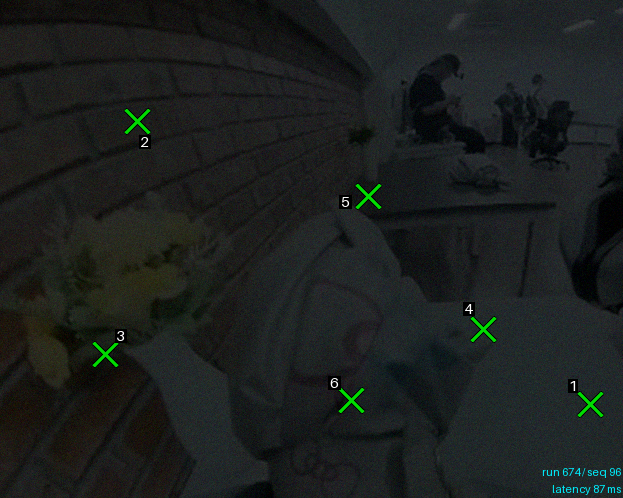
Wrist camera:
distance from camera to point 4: 0.40 meters
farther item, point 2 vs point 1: Point 2
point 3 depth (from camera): 0.23 meters
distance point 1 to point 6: 0.38 meters
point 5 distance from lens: 1.28 meters
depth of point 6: 0.08 meters
